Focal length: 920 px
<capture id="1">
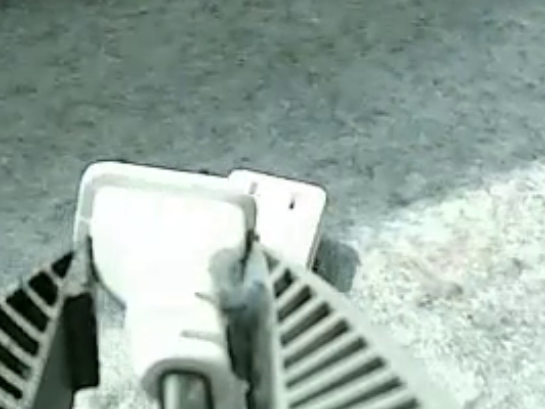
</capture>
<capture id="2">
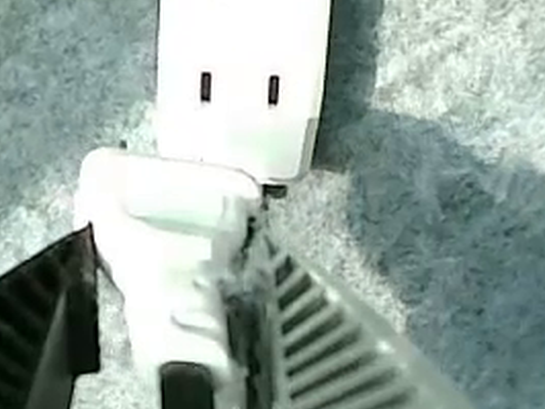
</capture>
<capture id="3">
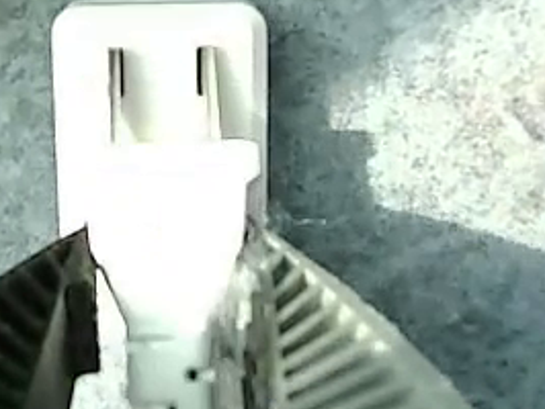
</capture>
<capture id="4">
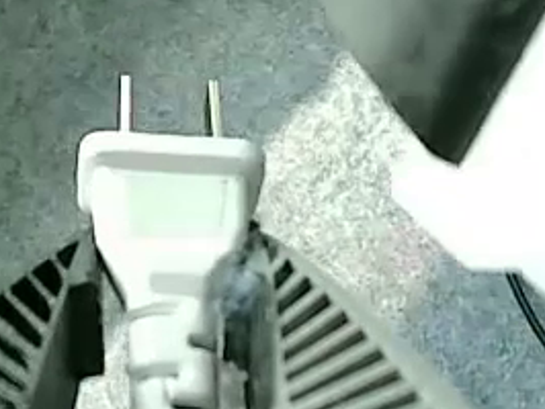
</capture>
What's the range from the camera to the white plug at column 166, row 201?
around 12.9 centimeters
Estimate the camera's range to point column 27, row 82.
around 42.3 centimeters
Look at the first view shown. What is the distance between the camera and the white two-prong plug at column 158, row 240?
around 12.0 centimeters
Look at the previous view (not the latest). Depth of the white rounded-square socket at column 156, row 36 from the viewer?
around 12.9 centimeters
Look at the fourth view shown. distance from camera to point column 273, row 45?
around 43.0 centimeters
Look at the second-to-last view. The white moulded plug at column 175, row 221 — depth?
around 12.2 centimeters
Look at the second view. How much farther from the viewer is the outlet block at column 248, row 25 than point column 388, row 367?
around 5.7 centimeters
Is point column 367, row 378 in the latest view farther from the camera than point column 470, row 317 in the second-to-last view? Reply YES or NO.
NO
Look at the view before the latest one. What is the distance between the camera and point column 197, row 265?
around 12.3 centimeters
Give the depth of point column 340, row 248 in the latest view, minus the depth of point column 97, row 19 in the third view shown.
25.8 centimeters
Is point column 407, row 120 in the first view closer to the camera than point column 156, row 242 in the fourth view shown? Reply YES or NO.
NO
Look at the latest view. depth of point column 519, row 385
around 36.4 centimeters
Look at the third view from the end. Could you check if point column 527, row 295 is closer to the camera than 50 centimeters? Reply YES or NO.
YES
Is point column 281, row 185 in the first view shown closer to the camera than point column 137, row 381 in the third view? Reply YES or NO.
NO
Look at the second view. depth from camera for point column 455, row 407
around 9.7 centimeters
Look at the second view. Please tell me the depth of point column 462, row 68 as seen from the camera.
around 18.4 centimeters
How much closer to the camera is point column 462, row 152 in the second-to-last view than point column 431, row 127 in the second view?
3.8 centimeters
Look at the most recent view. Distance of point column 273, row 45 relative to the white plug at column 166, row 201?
around 31.1 centimeters
